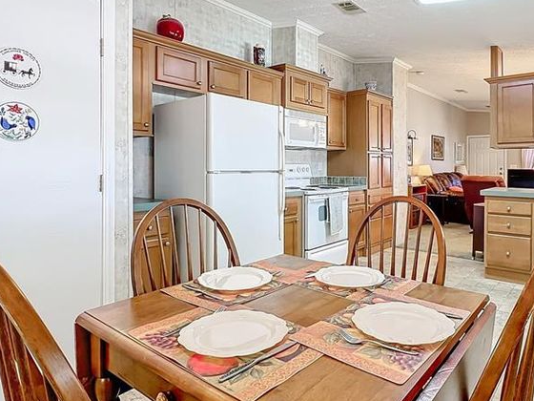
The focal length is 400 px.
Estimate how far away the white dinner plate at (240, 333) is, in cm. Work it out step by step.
Edge pixels: (178, 336), (290, 330)
Physical size ≈ 28.5 cm
Size in the image = √((290 − 178)² + (336 − 330)²) = 112 px
Distance from the camera = focal length × physical size ÷ size in the image = 400 × 28.5 ÷ 112 = 101.8 cm
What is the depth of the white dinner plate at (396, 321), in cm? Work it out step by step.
Edge pixels: (351, 318), (455, 330)
Physical size ≈ 28.4 cm
Size in the image = √((455 − 351)² + (330 − 318)²) = 105 px
Distance from the camera = focal length × physical size ÷ size in the image = 400 × 28.4 ÷ 105 = 108.2 cm
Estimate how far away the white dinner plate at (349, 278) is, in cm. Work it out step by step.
Edge pixels: (314, 276), (385, 276)
Physical size ≈ 26.3 cm
Size in the image = 385 − 314 = 71 px
Distance from the camera = focal length × physical size ÷ size in the image = 400 × 26.3 ÷ 71 = 148.2 cm
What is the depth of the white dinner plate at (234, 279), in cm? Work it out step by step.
Edge pixels: (197, 283), (272, 275)
Physical size ≈ 27.3 cm
Size in the image = √((272 − 197)² + (283 − 275)²) = 75 px
Distance from the camera = focal length × physical size ÷ size in the image = 400 × 27.3 ÷ 75 = 145.6 cm
